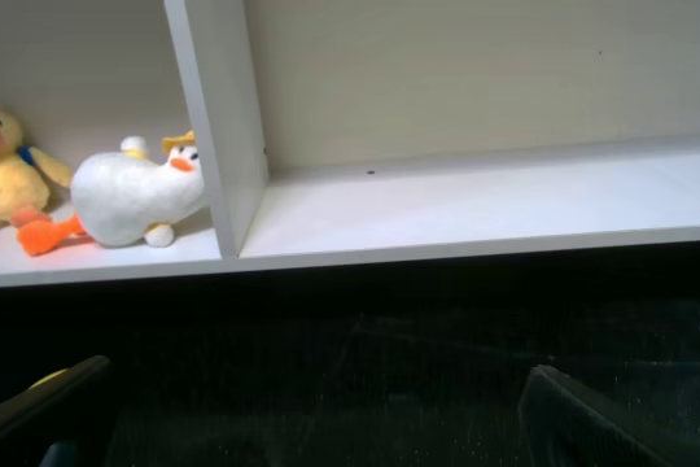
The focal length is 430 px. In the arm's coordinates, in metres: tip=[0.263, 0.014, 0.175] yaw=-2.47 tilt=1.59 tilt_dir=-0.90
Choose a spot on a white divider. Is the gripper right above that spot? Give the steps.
White divider: at (219, 123)
Where the gripper would land: below the image
Gap right in the image ≈ -0.073 m
Gap up in the image ≈ 0.224 m
Image right, in the arm's axes = (cos(yaw), sin(yaw)) = (cos(-2.47), sin(-2.47)) = (-0.783, -0.622)
Image up, in the arm's axes = (-sin(yaw), cos(yaw)) = (0.622, -0.783)
Move = gap right · image right + gap up · image up = -0.073 · (-0.783, -0.622) + 0.224 · (0.622, -0.783) = (0.196, -0.130) m
Goal = tip + move = (0.263, 0.014) + (0.196, -0.130) = (0.459, -0.116) m
Length of the move = √(0.196² + (-0.130)²) = 0.235 m
Lined up (within 0.02 m)? 0.235 ≥ 0.02, so no
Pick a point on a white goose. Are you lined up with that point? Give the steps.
White goose: at (140, 195)
Where the gripper would land: below the image
Gap right in the image ≈ -0.145 m
Gap up in the image ≈ 0.225 m
Image right, in the arm's axes = (cos(yaw), sin(yaw)) = (cos(-2.47), sin(-2.47)) = (-0.783, -0.622)
Image up, in the arm's axes = (-sin(yaw), cos(yaw)) = (0.622, -0.783)
Move = gap right · image right + gap up · image up = -0.145 · (-0.783, -0.622) + 0.225 · (0.622, -0.783) = (0.253, -0.086) m
Goal = tip + move = (0.263, 0.014) + (0.253, -0.086) = (0.516, -0.072) m
Length of the move = √(0.253² + (-0.086)²) = 0.267 m
Lined up (within 0.02 m)? 0.267 ≥ 0.02, so no
